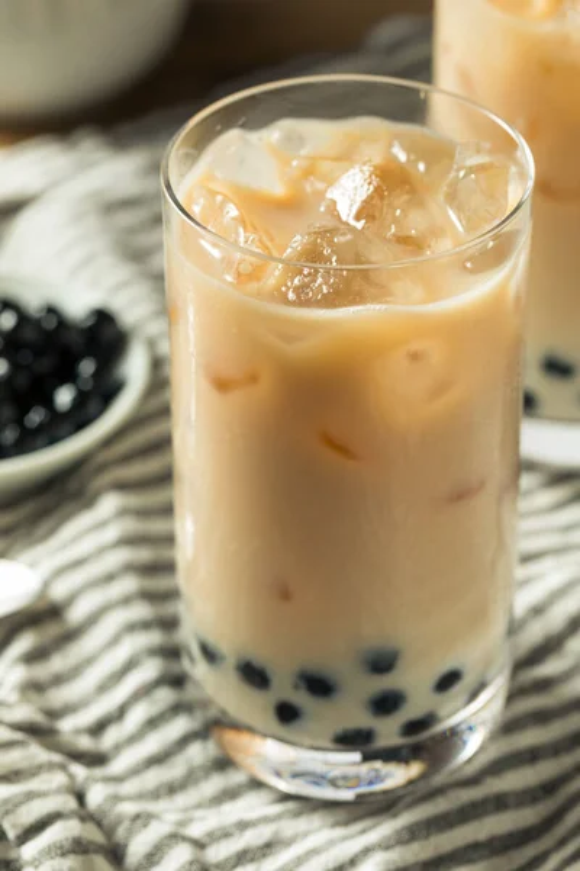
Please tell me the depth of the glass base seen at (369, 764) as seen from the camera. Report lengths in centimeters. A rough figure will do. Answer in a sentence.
The range from the camera to the glass base seen at (369, 764) is 50 centimeters.
